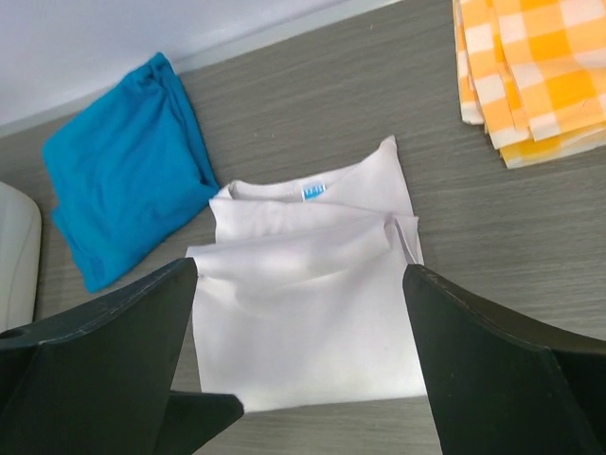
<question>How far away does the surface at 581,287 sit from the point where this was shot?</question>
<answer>Roughly 10.3in from the viewpoint.</answer>
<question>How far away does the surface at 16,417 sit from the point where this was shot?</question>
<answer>Roughly 2.4in from the viewpoint.</answer>
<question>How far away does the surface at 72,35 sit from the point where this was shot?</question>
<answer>Roughly 16.9in from the viewpoint.</answer>
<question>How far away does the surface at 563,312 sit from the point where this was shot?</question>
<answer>Roughly 10.3in from the viewpoint.</answer>
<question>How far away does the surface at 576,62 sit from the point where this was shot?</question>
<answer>Roughly 10.7in from the viewpoint.</answer>
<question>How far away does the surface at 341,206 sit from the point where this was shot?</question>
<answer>Roughly 12.8in from the viewpoint.</answer>
